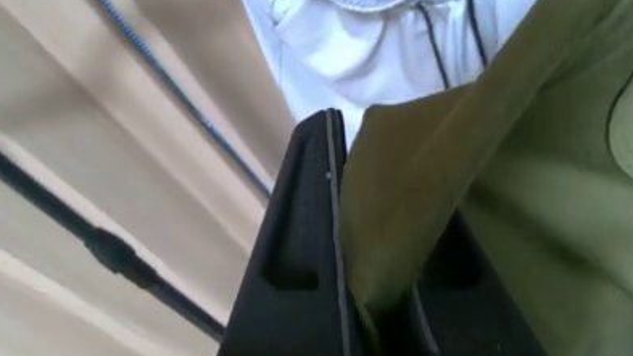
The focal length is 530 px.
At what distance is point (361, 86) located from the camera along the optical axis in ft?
1.994

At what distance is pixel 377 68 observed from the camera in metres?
0.579

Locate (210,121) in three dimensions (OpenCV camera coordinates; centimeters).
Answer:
(-15.8, -8.4, 76.4)

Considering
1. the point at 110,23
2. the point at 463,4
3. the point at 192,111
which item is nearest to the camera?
the point at 463,4

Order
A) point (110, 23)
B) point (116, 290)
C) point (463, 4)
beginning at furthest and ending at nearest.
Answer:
point (116, 290), point (110, 23), point (463, 4)

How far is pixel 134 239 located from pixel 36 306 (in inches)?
12.37

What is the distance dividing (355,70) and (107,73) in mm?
354

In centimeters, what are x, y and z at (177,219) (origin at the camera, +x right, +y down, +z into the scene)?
(-25.0, 7.3, 93.7)

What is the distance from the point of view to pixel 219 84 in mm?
739

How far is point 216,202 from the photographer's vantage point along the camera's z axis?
0.947m

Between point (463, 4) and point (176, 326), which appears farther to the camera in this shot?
point (176, 326)

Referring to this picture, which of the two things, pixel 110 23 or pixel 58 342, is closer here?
pixel 110 23

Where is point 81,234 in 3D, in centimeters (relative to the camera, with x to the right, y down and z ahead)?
(-23.3, 5.5, 51.5)

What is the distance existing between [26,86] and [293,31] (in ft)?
1.281

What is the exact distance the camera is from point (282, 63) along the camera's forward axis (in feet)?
2.090

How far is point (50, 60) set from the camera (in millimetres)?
705

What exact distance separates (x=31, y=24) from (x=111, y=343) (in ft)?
2.529

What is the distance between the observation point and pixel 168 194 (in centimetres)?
90.9

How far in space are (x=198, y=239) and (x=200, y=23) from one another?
437mm

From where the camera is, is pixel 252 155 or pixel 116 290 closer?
pixel 252 155

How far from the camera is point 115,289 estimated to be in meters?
0.992

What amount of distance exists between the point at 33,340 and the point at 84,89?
572 mm

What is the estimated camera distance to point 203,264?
101.0cm
